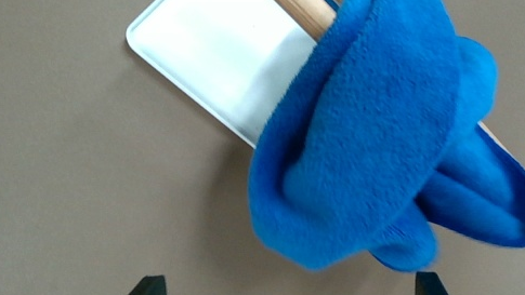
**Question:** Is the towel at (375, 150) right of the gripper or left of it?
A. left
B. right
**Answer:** B.

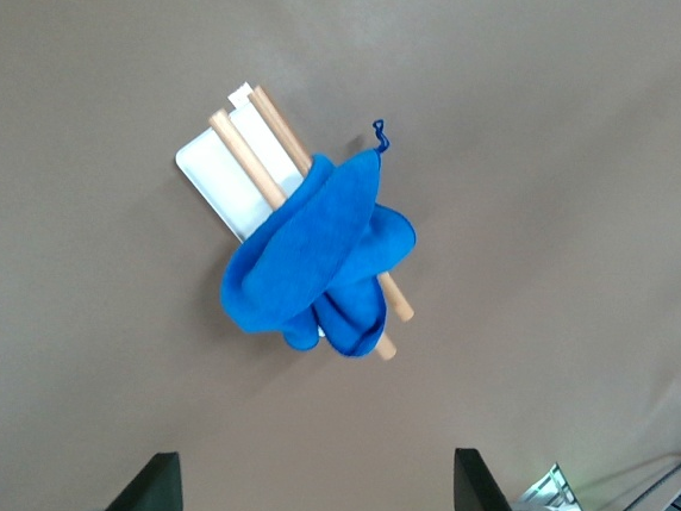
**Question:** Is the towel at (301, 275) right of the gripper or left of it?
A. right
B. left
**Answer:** B.

